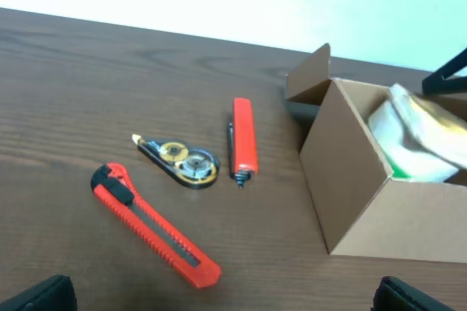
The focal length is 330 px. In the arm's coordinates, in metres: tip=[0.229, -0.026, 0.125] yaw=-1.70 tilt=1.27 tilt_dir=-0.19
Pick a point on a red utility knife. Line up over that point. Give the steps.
Red utility knife: at (112, 185)
Going straight down, the gripper lands: below the picture
Gap right in the picture ≈ -0.073 m
Gap up in the picture ≈ 0.151 m
Picture right, in the arm's axes = (cos(yaw), sin(yaw)) = (cos(-1.70), sin(-1.70)) = (-0.129, -0.992)
Picture up, in the arm's axes = (-sin(yaw), cos(yaw)) = (0.992, -0.129)
Move = gap right * picture right + gap up * picture up = -0.073 * (-0.129, -0.992) + 0.151 * (0.992, -0.129) = (0.159, 0.053) m
Target = tip + move = (0.229, -0.026) + (0.159, 0.053) = (0.388, 0.027) m
Distance to move = sqrt(0.159^2 + 0.053^2) = 0.168 m
Lined up before the move (within 0.02 m)? 0.168 >= 0.02, so no
